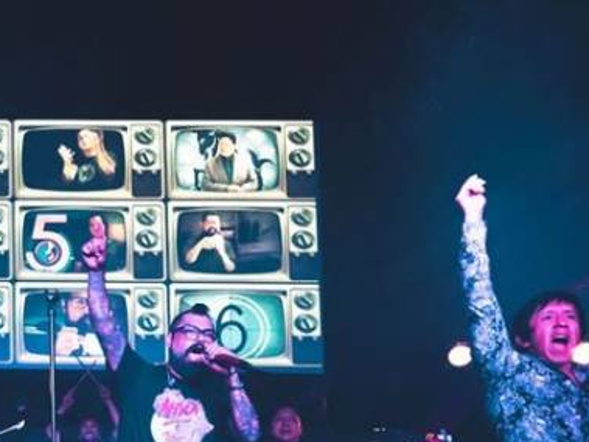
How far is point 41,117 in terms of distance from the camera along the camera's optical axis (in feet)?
38.7

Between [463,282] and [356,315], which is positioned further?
[356,315]

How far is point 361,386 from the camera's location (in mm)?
13824

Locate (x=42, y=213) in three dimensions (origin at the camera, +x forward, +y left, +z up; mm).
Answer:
(10987, 2284, 67)

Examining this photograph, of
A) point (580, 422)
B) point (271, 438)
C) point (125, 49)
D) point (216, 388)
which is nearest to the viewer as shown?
point (580, 422)

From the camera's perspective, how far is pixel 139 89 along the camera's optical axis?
12.6 metres

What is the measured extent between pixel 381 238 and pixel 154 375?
666 cm

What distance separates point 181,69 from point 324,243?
237cm

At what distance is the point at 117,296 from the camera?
10.9m

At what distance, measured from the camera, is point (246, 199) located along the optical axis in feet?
36.8

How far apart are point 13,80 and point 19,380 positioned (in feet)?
10.1

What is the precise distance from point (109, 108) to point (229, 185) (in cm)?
206

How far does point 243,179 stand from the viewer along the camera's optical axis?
11223 millimetres

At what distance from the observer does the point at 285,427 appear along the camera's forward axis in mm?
9904

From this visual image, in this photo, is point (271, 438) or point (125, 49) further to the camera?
point (125, 49)

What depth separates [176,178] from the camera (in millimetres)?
11187

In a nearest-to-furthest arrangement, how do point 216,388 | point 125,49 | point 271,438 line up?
point 216,388 < point 271,438 < point 125,49

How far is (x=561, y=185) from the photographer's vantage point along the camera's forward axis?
35.4 ft

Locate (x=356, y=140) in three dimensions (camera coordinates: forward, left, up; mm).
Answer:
(13197, -654, 845)

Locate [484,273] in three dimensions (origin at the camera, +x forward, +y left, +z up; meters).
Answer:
(6.16, -0.94, -0.26)

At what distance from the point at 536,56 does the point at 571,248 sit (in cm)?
270

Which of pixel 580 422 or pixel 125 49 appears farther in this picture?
pixel 125 49

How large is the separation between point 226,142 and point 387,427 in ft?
14.4
